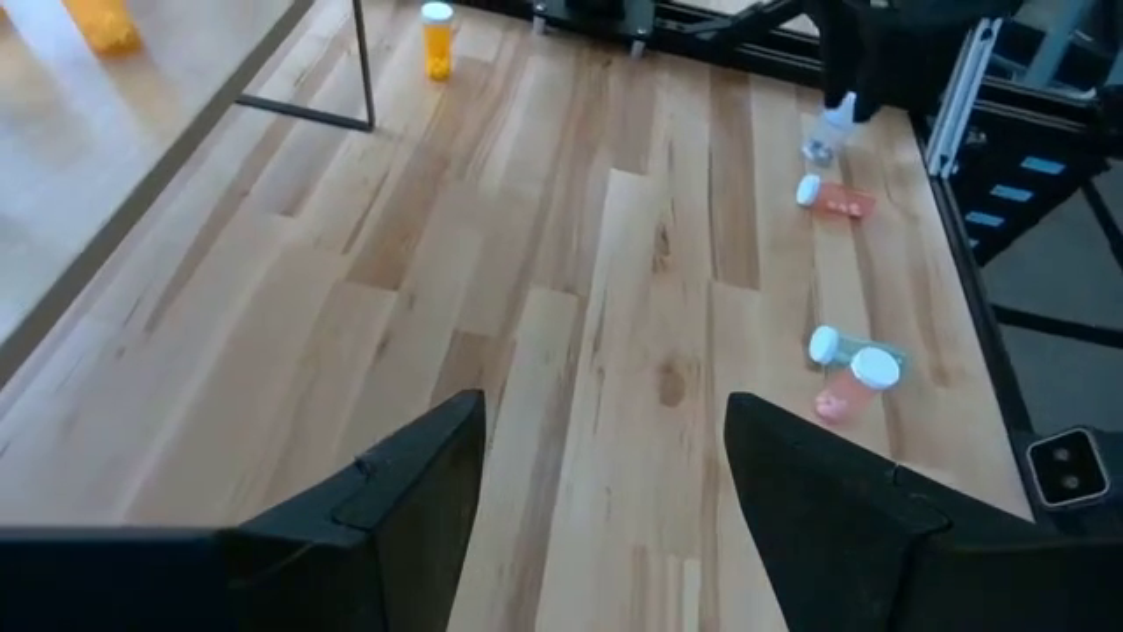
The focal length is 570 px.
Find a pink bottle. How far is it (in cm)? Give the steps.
Location: (855, 385)
Edge pixels: (840, 368), (869, 401)
Size in the image = sqrt((869 - 840)^2 + (401 - 368)^2) = 44 px
True size ≈ 2.7 cm
Depth = focal length * true size / size in the image = 570 * 2.7 / 44 = 35.0 cm
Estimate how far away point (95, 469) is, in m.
0.31
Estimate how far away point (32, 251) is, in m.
0.21
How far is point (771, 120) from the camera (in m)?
0.57
